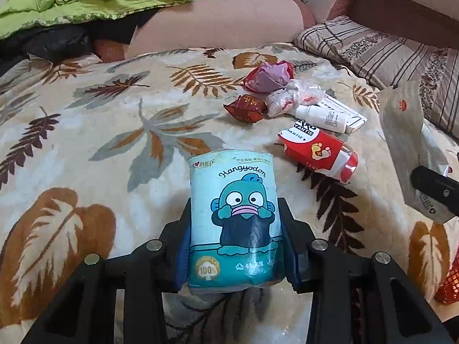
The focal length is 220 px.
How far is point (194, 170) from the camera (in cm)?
11.5
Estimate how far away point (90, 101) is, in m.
0.29
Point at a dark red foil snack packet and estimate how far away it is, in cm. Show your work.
Pixel: (249, 108)
Endpoints: (239, 96), (254, 122)
Size in pixels = √((254 − 239)² + (122 − 96)²) = 30 px
True size ≈ 4.0 cm
Depth = focal length × true size / size in pixels = 220 × 4.0 / 30 = 29.3 cm
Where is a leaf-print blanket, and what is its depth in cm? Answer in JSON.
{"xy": [73, 156], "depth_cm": 19.4}
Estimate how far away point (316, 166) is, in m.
0.21
